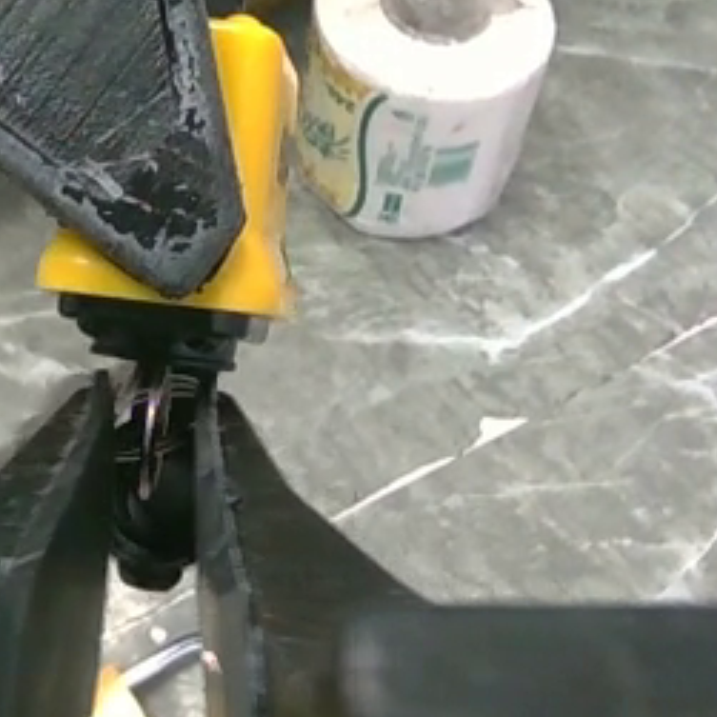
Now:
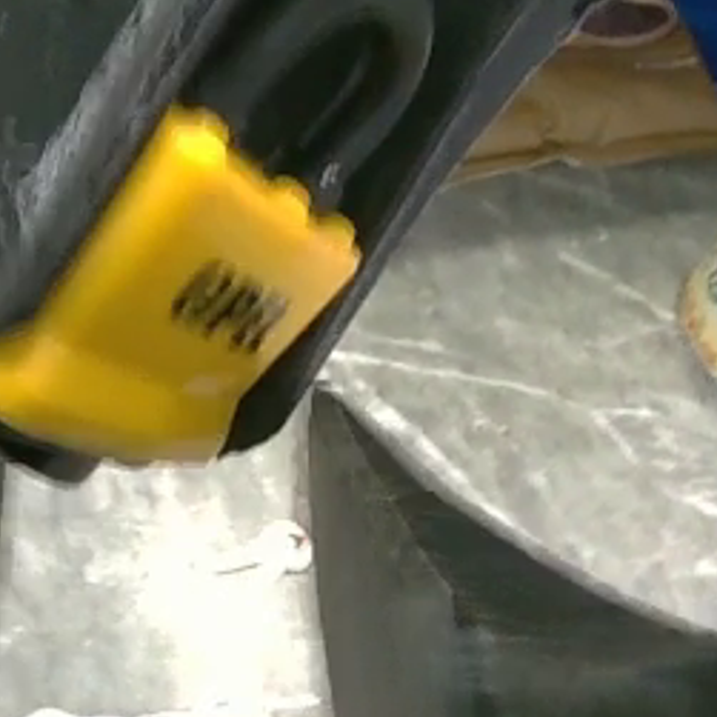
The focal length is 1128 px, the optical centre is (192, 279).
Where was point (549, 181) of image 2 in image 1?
hidden
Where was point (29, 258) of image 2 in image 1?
moved
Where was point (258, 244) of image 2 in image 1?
moved
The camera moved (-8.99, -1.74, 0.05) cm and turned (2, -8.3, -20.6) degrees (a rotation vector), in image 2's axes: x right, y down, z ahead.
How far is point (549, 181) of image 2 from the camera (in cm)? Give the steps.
Match in image 1: hidden, so can't triangulate
Estimated depth ≈ 56.2 cm
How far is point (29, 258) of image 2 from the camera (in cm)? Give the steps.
Match in image 1: it moved, so can't triangulate
Estimated depth ≈ 10.7 cm
